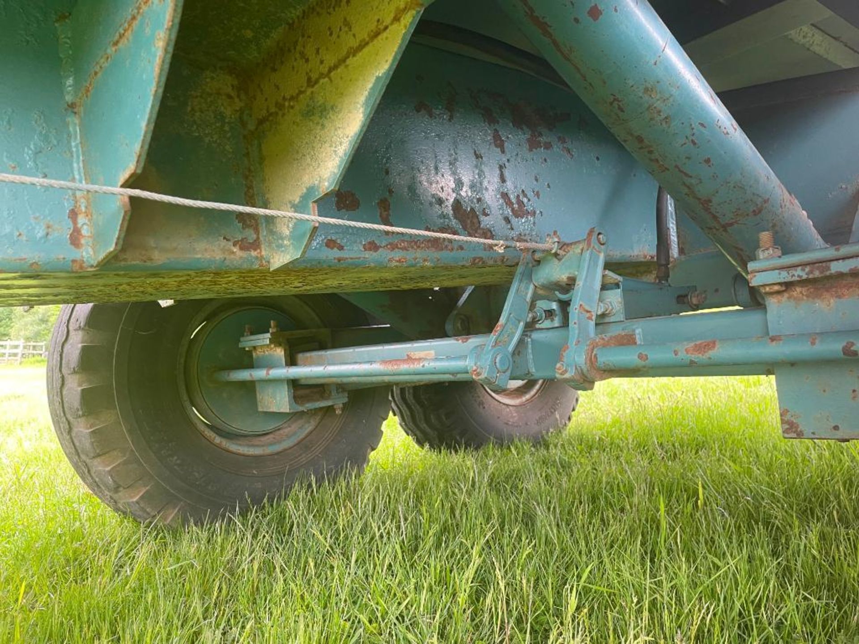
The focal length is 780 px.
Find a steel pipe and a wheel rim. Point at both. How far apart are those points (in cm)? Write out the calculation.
Steel pipe: pixel (347, 371), depth ≈ 191.4 cm
Wheel rim: pixel (235, 398), depth ≈ 227.1 cm
Gap in the image plane ≈ 38.1 cm
Depth gap = 227.1 − 191.4 = 35.7 cm
Total distance = √(gap in the image plane² + depth gap²) = √(38.1² + 35.7²) = 52.2 cm
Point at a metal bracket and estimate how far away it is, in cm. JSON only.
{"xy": [582, 312], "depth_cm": 159.2}
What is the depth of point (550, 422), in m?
3.13
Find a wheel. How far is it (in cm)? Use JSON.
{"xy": [190, 415], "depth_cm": 214.8}
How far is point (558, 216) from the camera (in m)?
1.97
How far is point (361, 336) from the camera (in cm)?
245.7
